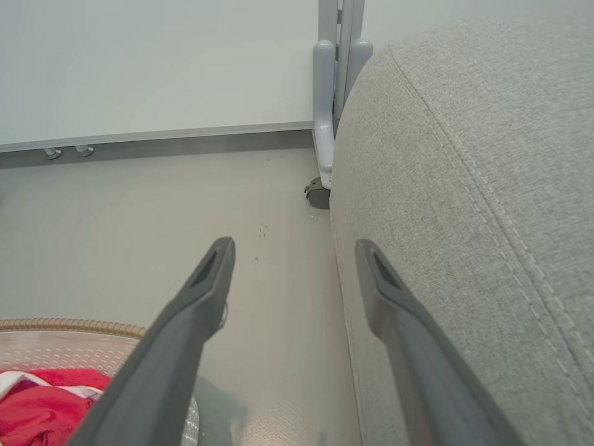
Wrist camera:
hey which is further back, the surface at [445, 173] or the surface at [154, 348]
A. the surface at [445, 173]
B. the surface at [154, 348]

A

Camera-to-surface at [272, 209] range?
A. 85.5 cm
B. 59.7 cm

B

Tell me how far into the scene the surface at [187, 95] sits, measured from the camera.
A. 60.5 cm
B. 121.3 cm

A

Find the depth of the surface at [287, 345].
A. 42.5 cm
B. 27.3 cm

A

